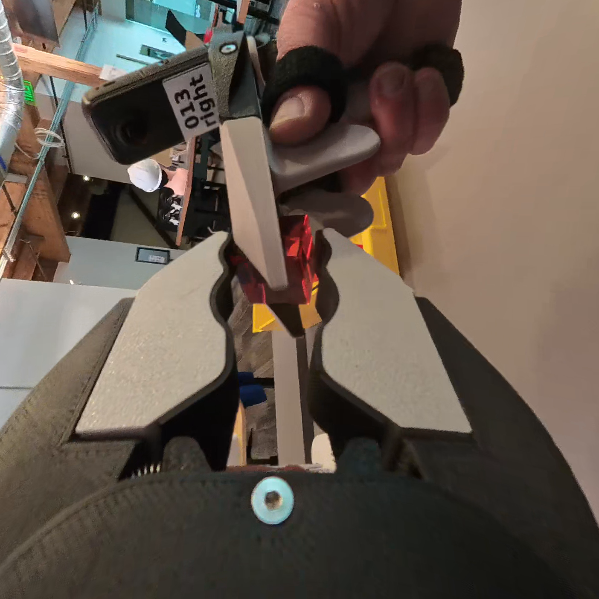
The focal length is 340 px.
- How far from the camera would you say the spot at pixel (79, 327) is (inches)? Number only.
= 171.2
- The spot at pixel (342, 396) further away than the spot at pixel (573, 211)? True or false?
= false
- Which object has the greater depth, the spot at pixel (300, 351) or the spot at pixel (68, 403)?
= spot at pixel (300, 351)
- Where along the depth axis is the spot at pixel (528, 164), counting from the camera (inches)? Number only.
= 11.0
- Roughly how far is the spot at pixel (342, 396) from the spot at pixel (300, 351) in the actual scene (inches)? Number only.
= 23.7
